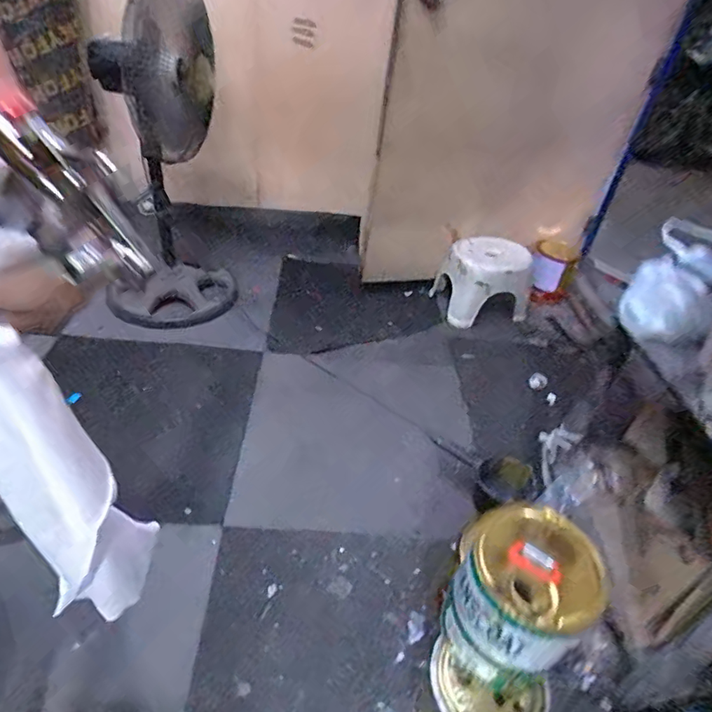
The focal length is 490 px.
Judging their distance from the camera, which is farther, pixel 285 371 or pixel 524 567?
pixel 285 371

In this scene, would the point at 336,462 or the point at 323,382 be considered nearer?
the point at 336,462

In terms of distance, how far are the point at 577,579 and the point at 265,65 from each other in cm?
179.6

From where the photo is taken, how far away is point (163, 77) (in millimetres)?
1370

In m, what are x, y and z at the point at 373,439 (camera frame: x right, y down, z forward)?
(0.050, 0.233, 1.374)

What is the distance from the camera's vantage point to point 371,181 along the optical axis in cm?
191.2

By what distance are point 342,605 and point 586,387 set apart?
98.4 centimetres

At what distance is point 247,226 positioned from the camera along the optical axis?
1977 millimetres

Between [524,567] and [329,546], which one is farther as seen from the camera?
[329,546]

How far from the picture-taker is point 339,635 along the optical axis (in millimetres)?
929

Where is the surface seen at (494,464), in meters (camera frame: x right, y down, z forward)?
(0.337, 0.266, 1.206)

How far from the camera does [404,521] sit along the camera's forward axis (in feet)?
3.849

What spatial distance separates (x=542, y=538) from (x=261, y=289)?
1463mm

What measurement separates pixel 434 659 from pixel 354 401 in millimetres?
840

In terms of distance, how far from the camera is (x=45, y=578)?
0.932m

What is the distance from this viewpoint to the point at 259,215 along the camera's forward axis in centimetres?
200.2

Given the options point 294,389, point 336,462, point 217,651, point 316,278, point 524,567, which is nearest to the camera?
point 524,567

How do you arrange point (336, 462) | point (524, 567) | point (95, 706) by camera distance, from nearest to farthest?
1. point (524, 567)
2. point (95, 706)
3. point (336, 462)

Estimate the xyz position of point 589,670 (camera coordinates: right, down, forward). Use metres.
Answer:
(0.428, 0.577, 0.908)

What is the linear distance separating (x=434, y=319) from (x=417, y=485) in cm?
83.0

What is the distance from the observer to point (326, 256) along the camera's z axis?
6.729ft

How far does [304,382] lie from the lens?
154.7 centimetres

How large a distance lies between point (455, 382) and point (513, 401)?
0.614ft
